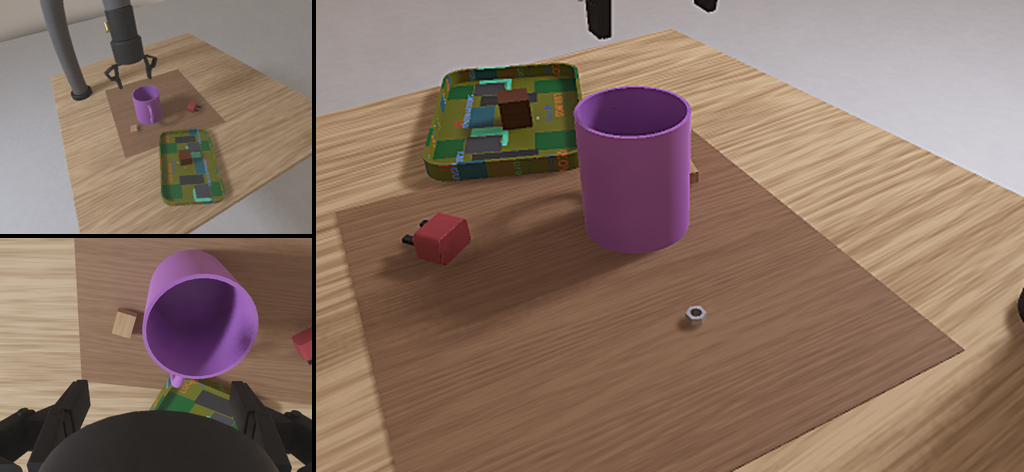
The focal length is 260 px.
Measured from the camera, the block located at [124, 323] is 30 centimetres away.
By my estimate, pixel [300, 298] is 29 centimetres from the camera.
The segment joining the block located at [124, 323] and the mug located at [197, 317] has a length of 9 centimetres.
Relative to the camera, the mug located at [197, 317] sits at a depth of 30 centimetres.
The nearer to the camera, of pixel [216, 246] and pixel [149, 374], is pixel [216, 246].
Along the camera's viewing axis, pixel [273, 355] is 33 centimetres out.
